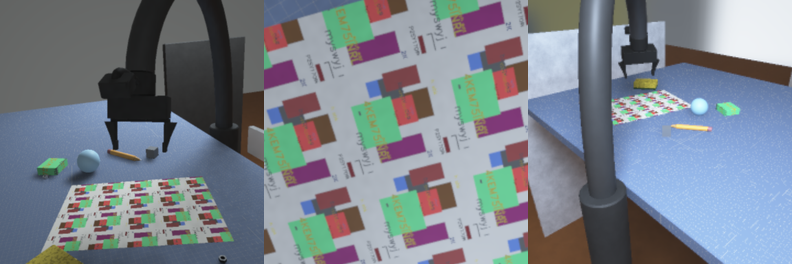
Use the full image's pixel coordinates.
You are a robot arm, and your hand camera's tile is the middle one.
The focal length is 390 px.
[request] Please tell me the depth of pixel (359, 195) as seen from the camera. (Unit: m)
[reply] Looks like 0.244 meters.
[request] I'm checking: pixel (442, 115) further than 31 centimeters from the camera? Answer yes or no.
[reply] No.
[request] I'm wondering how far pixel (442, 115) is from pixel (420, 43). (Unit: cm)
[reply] It comes to 4.4 centimeters.
